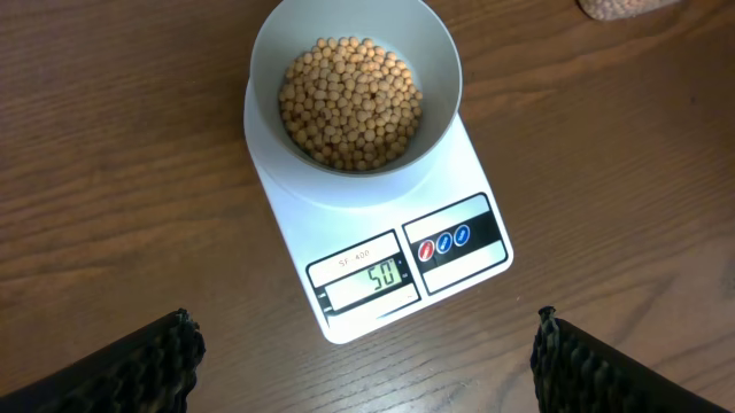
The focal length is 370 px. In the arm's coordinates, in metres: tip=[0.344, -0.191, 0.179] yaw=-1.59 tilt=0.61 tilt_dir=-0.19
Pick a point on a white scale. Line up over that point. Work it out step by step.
White scale: at (396, 234)
Going straight down, the gripper lands at: (340, 290)
Offset right in the picture ≈ 0.038 m
Offset up in the picture ≈ 0.039 m
Picture right, in the arm's axes = (cos(yaw), sin(yaw)) = (cos(-1.59), sin(-1.59)) = (-0.019, -1.000)
Picture up, in the arm's axes = (-sin(yaw), cos(yaw)) = (1.000, -0.019)
Move = offset right × picture right + offset up × picture up = 0.038 × (-0.019, -1.000) + 0.039 × (1.000, -0.019) = (0.038, -0.039) m
Target = tip + move = (0.344, -0.191) + (0.038, -0.039) = (0.382, -0.230) m
Length of the move = √(0.038² + (-0.039)²) = 0.054 m
Lined up before the move (within 0.02 m)? 0.054 ≥ 0.02, so no
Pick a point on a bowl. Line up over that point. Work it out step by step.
Bowl: at (399, 22)
Going straight down, the gripper lands at: (340, 290)
Offset right in the picture ≈ 0.031 m
Offset up in the picture ≈ 0.169 m
Picture right, in the arm's axes = (cos(yaw), sin(yaw)) = (cos(-1.59), sin(-1.59)) = (-0.019, -1.000)
Picture up, in the arm's axes = (-sin(yaw), cos(yaw)) = (1.000, -0.019)
Move = offset right × picture right + offset up × picture up = 0.031 × (-0.019, -1.000) + 0.169 × (1.000, -0.019) = (0.168, -0.034) m
Target = tip + move = (0.344, -0.191) + (0.168, -0.034) = (0.512, -0.225) m
Length of the move = √(0.168² + (-0.034)²) = 0.171 m
Lined up before the move (within 0.02 m)? 0.171 ≥ 0.02, so no
